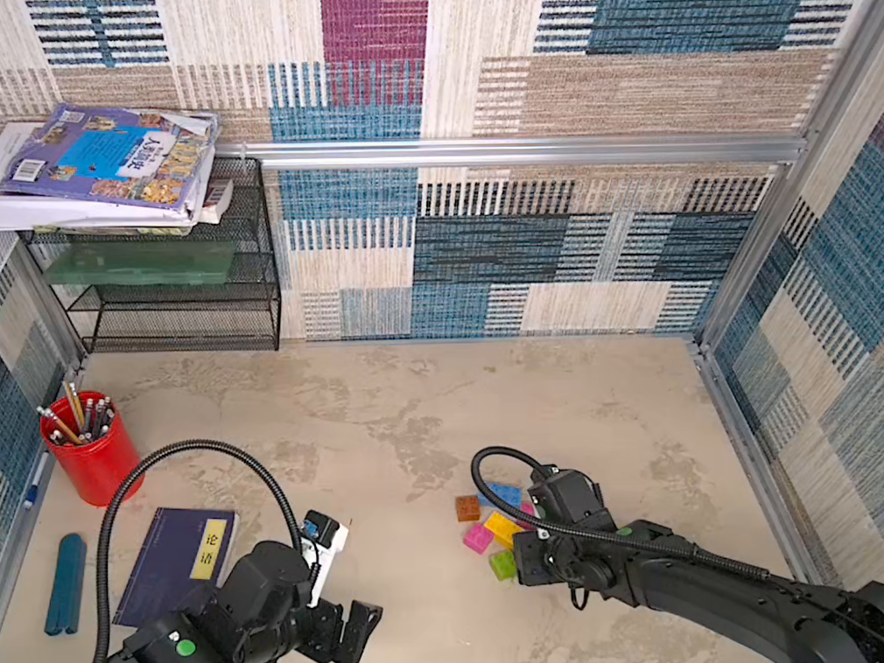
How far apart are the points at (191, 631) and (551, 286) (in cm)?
88.2
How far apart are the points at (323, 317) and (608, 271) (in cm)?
51.6
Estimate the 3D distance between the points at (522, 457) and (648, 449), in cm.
36.8
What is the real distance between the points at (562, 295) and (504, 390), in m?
0.21
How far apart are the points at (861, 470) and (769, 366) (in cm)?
25.1
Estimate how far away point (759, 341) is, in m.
1.13
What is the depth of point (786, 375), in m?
1.06
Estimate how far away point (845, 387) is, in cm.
92.5
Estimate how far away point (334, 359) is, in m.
1.22
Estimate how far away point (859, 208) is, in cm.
89.0
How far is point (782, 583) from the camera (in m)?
0.53
